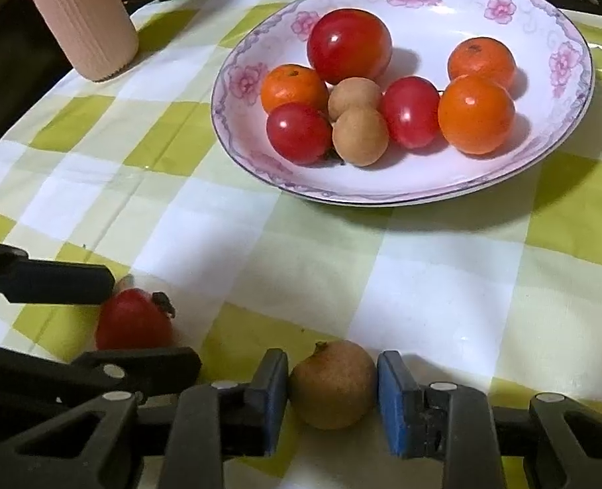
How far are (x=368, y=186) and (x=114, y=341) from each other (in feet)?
0.41

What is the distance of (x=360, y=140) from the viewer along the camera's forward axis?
203 mm

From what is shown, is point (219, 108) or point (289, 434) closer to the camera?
point (289, 434)

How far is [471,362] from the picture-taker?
0.533 ft

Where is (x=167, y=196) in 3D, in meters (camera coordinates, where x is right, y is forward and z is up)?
(-0.070, 0.253, 0.025)

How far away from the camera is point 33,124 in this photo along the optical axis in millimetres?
346

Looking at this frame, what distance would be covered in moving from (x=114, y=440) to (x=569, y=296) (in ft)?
0.52

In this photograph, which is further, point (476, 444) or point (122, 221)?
point (122, 221)

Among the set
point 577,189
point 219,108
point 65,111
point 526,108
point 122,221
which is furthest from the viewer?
point 65,111

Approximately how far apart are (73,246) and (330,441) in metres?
0.18

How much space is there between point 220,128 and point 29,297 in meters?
0.11

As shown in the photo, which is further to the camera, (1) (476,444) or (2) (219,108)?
(2) (219,108)

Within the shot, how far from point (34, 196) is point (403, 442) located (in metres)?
0.28

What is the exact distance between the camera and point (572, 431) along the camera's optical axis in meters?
0.08

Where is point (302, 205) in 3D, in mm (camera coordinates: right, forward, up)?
(1, 226, 18)

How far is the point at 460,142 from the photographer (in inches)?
7.66

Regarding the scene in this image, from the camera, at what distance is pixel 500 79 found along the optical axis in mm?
205

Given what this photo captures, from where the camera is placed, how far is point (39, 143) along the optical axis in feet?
1.07

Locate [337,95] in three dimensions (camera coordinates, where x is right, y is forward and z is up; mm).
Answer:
(16, 220, 69)

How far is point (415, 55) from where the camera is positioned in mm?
256

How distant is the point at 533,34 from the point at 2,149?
381mm

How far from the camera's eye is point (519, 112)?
0.688ft

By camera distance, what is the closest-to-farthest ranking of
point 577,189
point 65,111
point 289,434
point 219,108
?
point 289,434 → point 577,189 → point 219,108 → point 65,111
